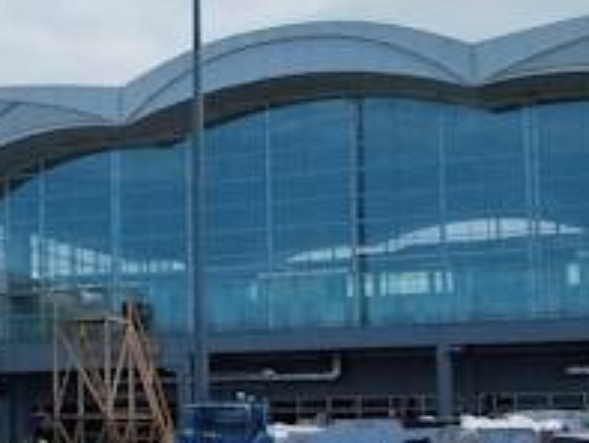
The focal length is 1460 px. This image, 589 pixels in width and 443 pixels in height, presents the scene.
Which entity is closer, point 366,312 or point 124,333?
point 124,333

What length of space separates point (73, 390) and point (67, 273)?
357 inches

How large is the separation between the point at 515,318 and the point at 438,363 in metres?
3.22

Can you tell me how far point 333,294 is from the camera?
187ft

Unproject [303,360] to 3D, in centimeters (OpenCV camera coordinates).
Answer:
(34, 553, 5824)

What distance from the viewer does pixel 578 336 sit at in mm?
51940

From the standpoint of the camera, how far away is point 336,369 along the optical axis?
57.3 m

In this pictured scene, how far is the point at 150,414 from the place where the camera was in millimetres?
43267

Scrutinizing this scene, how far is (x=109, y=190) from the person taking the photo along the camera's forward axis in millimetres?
61846

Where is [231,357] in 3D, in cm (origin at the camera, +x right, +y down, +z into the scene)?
(-254, 549, 5898)

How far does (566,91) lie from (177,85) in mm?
14450

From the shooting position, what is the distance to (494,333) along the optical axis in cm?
5257

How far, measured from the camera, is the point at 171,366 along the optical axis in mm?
56937

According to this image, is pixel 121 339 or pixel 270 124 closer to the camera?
pixel 121 339

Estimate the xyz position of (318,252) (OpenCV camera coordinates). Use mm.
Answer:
(896, 1235, 57368)

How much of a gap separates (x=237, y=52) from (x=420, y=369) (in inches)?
555

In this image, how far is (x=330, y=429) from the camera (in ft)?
86.3

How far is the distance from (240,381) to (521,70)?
16447mm

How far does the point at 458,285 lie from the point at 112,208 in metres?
15.5

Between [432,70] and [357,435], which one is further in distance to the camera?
[432,70]

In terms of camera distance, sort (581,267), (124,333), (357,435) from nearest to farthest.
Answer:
1. (357,435)
2. (124,333)
3. (581,267)

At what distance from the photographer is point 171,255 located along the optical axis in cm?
5960

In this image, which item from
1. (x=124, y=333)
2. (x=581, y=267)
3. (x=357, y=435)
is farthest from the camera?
(x=581, y=267)
